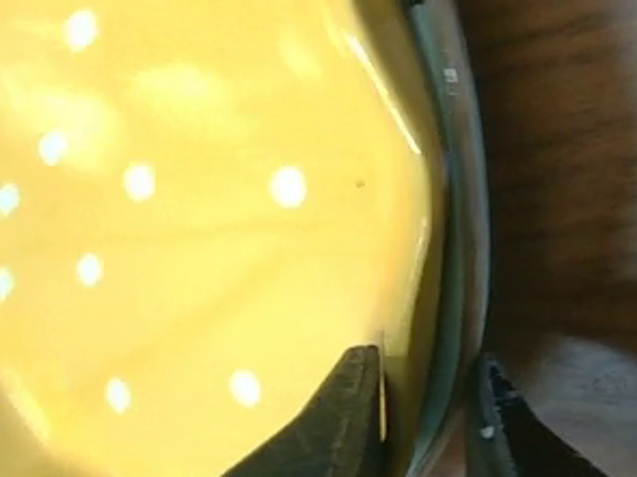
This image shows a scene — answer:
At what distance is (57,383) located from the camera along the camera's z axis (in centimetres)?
22.5

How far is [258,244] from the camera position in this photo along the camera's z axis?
171 millimetres

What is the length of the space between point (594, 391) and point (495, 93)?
58 millimetres

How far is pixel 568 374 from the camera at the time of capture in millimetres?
155

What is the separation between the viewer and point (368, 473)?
0.11m

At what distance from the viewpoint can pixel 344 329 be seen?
0.16 metres

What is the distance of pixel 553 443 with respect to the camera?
9.7cm

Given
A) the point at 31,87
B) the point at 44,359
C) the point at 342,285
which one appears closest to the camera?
the point at 342,285

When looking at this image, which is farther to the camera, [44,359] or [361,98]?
[44,359]

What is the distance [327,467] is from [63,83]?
0.437ft

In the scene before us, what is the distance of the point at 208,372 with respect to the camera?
0.19m

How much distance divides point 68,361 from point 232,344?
0.193 feet

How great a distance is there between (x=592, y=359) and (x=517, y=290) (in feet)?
0.06

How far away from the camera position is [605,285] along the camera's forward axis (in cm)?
14.6

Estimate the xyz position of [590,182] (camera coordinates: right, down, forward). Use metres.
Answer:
(0.047, -0.010, 0.143)

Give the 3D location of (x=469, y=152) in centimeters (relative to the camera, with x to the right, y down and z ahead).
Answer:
(2.4, -1.4, 13.4)

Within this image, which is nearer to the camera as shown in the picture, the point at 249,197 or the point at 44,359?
the point at 249,197

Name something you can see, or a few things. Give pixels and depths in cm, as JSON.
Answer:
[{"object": "yellow plate", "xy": [93, 124], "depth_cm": 19.5}]
